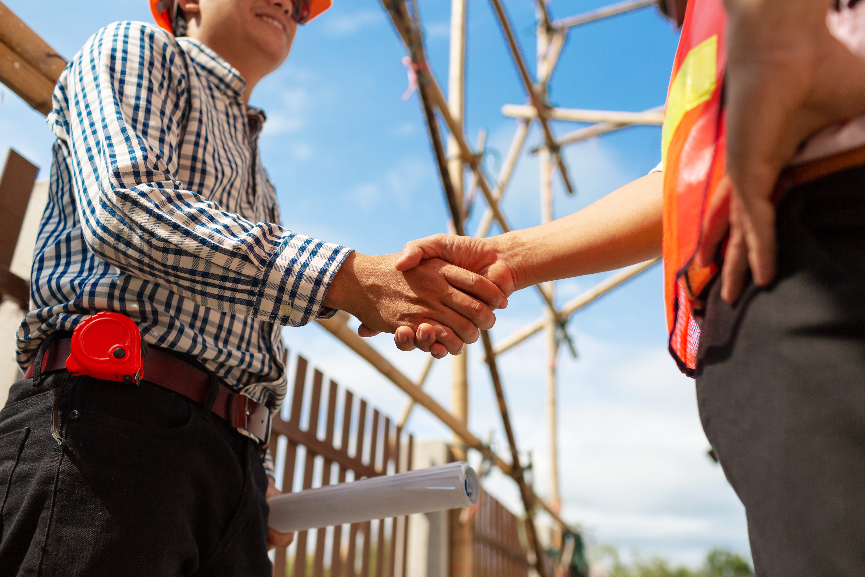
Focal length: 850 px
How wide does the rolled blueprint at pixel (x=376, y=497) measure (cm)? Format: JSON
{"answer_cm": 4.9}
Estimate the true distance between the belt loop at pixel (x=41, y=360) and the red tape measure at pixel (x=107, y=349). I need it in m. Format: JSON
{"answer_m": 0.083}
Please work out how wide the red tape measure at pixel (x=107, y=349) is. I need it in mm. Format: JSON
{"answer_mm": 71}
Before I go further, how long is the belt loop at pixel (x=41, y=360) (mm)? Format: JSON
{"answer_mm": 54}
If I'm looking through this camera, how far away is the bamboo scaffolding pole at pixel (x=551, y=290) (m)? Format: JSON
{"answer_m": 4.671}
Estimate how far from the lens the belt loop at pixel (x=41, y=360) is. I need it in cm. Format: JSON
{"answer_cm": 84.8}
